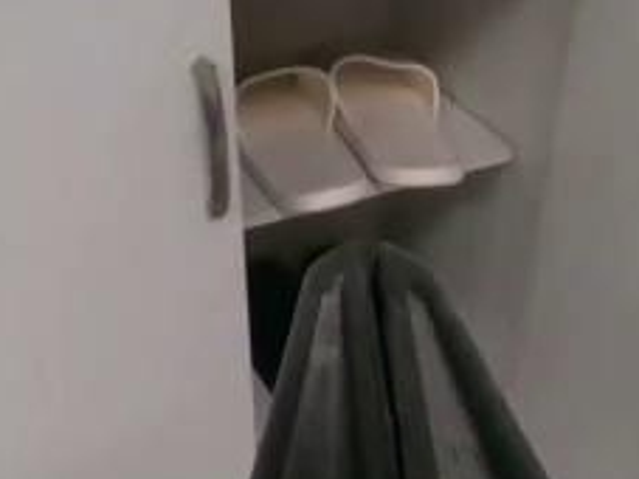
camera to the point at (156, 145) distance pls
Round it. 49 cm
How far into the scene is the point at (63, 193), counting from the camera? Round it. 48 cm
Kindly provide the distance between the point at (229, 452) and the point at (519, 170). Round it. 30 cm
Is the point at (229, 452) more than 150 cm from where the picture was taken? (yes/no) no
